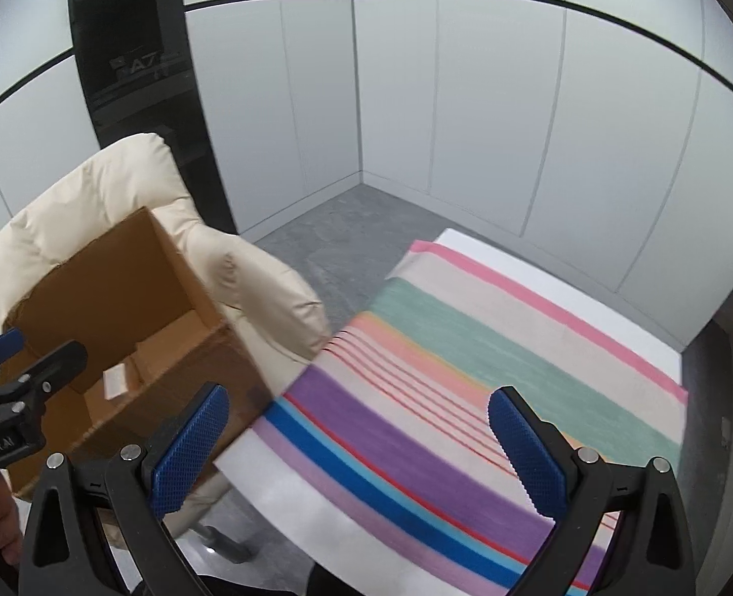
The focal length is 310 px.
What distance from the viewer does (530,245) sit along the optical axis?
1147mm

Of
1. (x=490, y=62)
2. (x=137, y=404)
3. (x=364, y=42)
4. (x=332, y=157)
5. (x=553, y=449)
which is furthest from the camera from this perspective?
(x=332, y=157)

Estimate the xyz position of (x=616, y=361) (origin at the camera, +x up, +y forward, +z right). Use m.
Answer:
(-0.098, 0.361, 0.389)

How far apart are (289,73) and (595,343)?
128.3 cm

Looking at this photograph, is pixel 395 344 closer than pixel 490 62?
Yes

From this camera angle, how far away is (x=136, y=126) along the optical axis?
66.8 cm

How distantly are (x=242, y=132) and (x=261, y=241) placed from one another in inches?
19.71

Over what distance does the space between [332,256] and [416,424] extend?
97.2cm

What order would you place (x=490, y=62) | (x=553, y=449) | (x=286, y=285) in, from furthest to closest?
1. (x=490, y=62)
2. (x=286, y=285)
3. (x=553, y=449)

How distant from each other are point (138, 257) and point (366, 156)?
1.356 m

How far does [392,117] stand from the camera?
1.231m

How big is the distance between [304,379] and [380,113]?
4.306ft

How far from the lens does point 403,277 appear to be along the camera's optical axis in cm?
48.6

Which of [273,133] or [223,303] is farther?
[273,133]

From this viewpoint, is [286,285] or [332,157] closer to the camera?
[286,285]

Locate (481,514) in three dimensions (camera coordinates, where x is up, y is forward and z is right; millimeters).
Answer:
(-227, 253, 122)

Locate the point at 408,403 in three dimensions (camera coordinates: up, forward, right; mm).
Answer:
(-123, 347, 49)

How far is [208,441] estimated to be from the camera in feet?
0.284

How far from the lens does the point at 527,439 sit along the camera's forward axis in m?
0.076

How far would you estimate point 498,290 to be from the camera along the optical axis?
0.462m

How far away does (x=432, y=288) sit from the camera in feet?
1.535

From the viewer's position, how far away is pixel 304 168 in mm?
1303

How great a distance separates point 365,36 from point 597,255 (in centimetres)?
131.4
